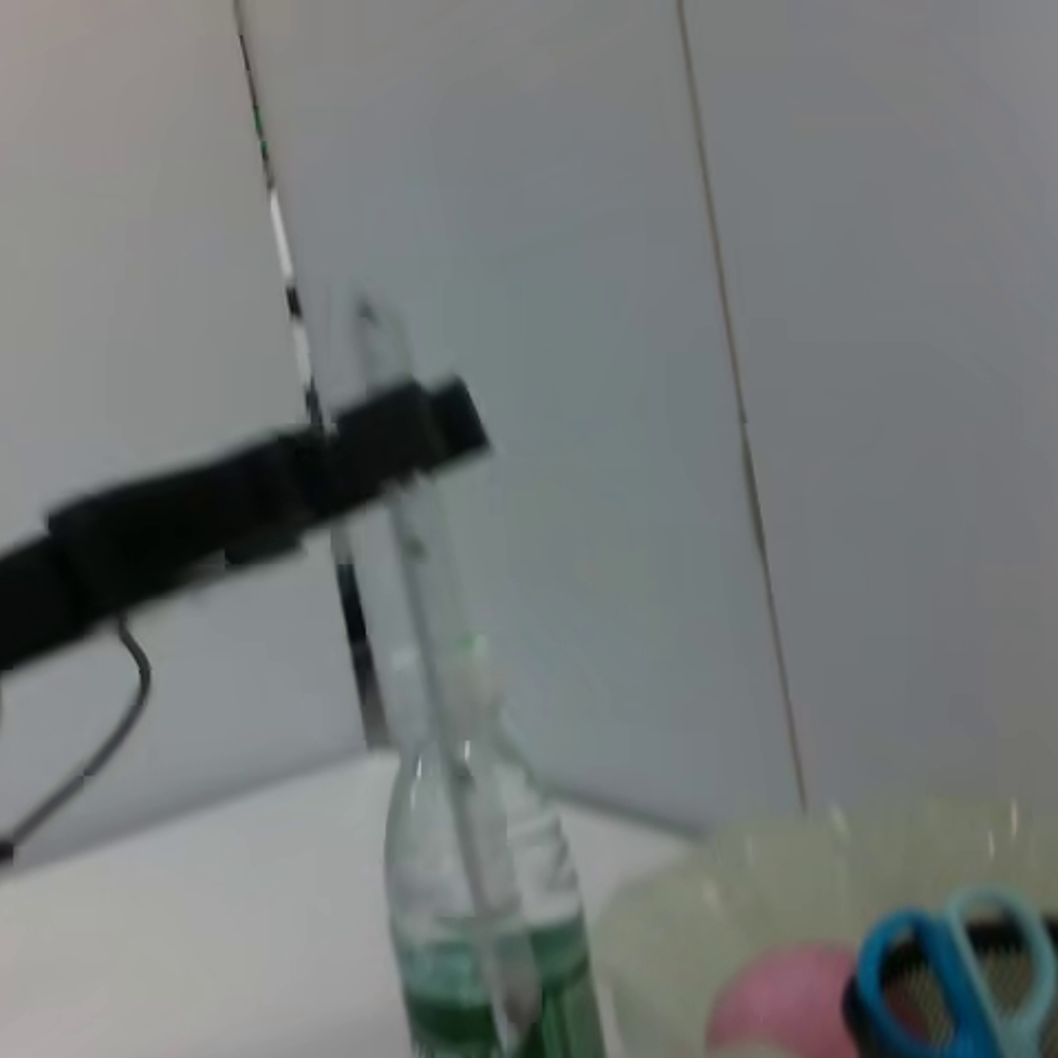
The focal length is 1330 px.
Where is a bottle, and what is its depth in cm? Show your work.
Pixel: (426, 887)
Opposite edges: (387, 874), (568, 846)
Span in the image = √((568 − 387)² + (874 − 846)²) = 183 px
Physical span ≈ 5.6 cm
Distance from the camera = focal length × physical span / span in the image = 1330 × 5.6 / 183 = 40.7 cm
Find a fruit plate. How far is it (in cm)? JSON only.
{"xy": [770, 887], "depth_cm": 53.6}
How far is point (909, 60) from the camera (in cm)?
50.2
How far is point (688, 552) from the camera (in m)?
0.668
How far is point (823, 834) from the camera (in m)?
0.545
